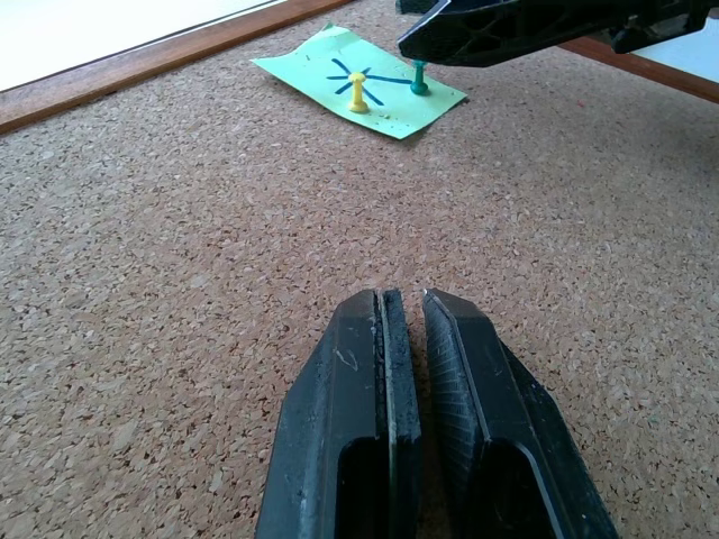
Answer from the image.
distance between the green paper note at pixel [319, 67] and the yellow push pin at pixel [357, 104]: 1.4 inches
